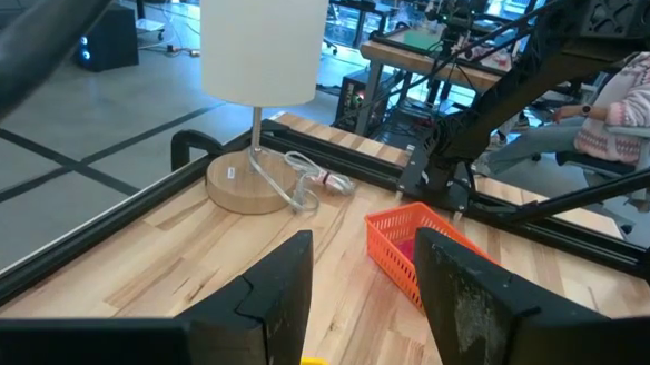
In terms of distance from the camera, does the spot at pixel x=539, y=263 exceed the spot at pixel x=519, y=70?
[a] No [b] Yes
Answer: b
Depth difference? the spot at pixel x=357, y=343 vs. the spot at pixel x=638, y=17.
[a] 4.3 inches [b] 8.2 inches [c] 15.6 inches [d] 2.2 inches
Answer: a
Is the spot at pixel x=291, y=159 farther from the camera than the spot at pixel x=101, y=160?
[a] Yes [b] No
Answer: b
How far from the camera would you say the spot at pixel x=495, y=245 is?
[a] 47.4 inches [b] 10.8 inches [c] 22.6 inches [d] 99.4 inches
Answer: c
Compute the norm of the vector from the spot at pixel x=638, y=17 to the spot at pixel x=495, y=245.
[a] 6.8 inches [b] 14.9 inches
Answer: b
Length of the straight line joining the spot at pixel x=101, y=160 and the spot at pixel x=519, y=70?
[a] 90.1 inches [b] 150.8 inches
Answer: a
